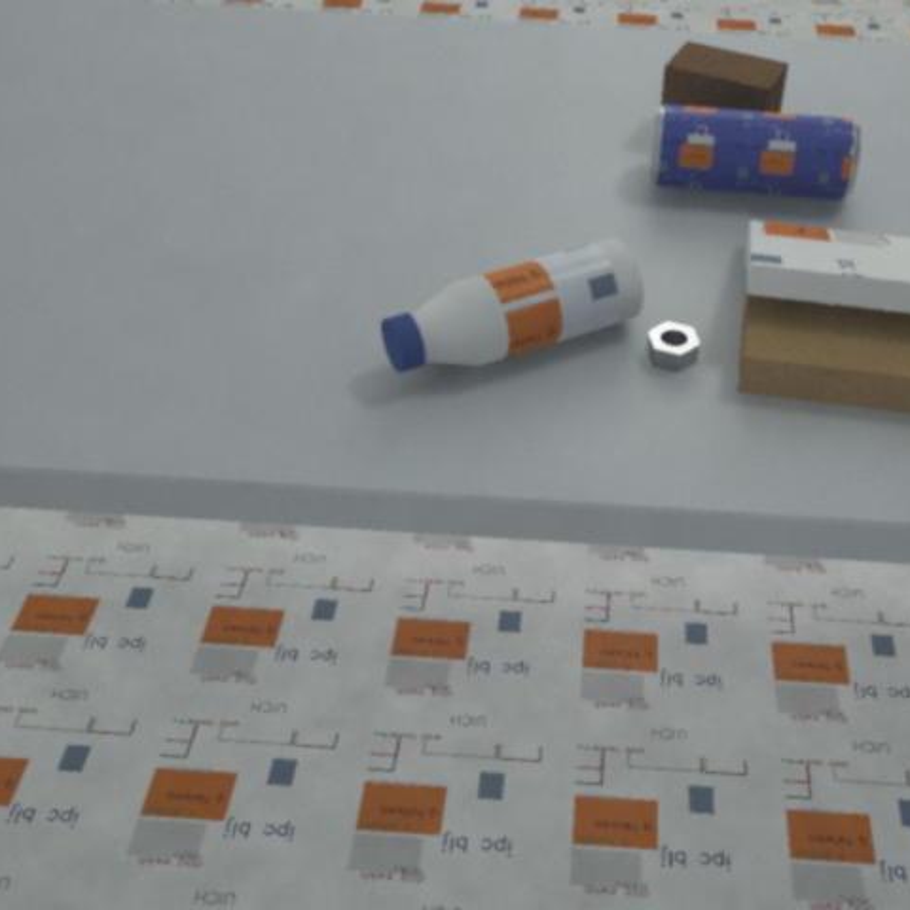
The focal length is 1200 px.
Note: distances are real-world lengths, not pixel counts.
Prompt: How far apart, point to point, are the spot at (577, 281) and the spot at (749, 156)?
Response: About 0.19 m.

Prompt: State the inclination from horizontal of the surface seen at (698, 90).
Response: About 90°.

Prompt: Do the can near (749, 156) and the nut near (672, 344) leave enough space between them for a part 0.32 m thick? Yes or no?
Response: No.

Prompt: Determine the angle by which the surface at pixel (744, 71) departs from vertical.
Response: About 90°.

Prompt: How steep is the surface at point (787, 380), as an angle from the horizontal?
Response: About 90°.

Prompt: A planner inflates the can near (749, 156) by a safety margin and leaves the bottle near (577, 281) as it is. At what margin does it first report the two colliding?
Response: About 0.11 m.

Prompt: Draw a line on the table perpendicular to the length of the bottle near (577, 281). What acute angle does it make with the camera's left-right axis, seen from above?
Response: About 67°.

